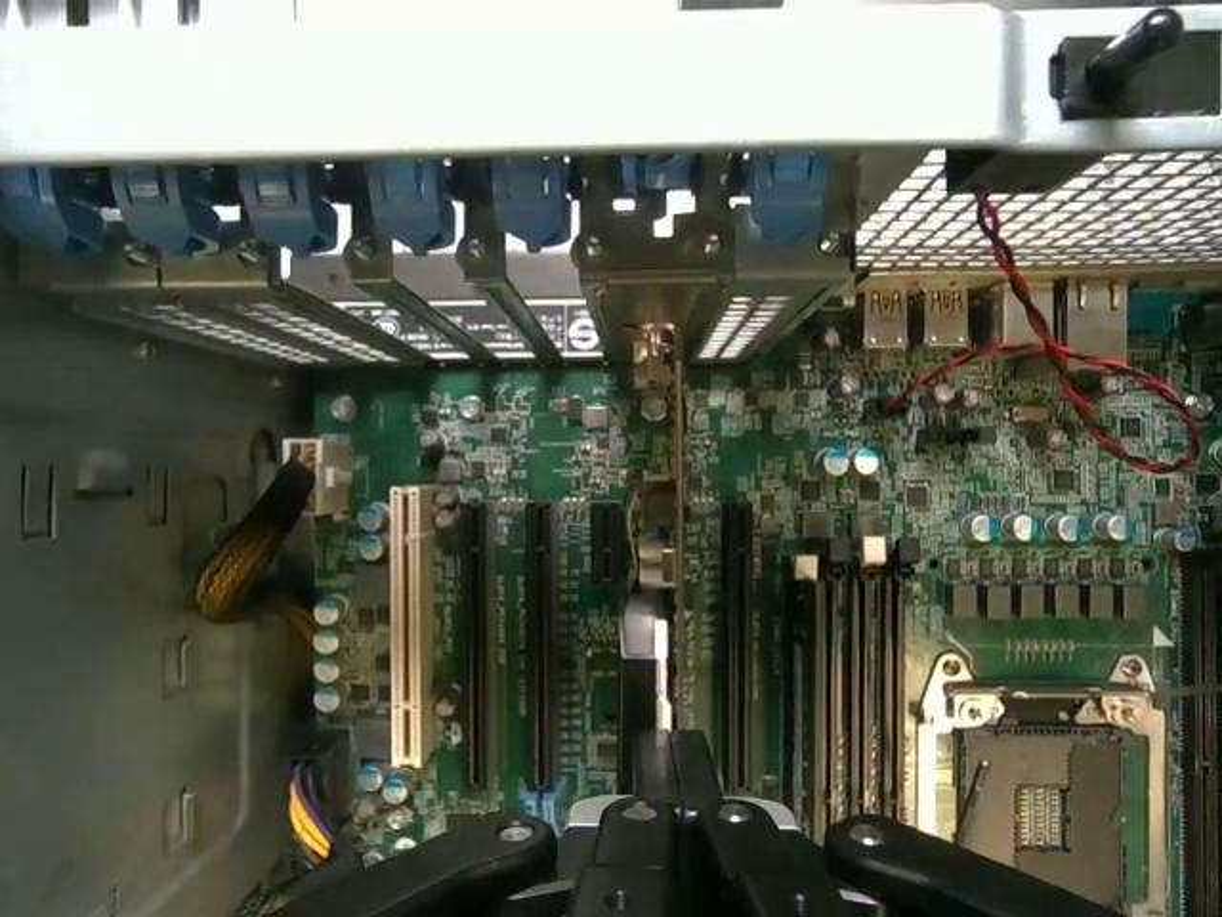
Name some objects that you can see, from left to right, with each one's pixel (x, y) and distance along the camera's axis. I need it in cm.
- blue plastic latch: [54, 209], 12.0 cm
- blue plastic latch: [170, 209], 12.0 cm
- blue plastic latch: [289, 207], 12.0 cm
- yellow wire bundle: [306, 830], 20.8 cm
- blue plastic latch: [409, 201], 11.9 cm
- black expansion slot: [478, 597], 23.6 cm
- blue plastic latch: [531, 203], 11.9 cm
- black memory slot: [541, 558], 23.2 cm
- black expansion slot: [608, 520], 23.4 cm
- blue plastic latch: [638, 172], 12.4 cm
- black expansion slot: [736, 530], 23.4 cm
- blue plastic latch: [785, 190], 11.6 cm
- black memory slot: [797, 602], 23.1 cm
- black memory slot: [821, 721], 23.5 cm
- black memory slot: [841, 585], 22.9 cm
- black memory slot: [890, 614], 23.3 cm
- green circuit board: [1039, 560], 23.5 cm

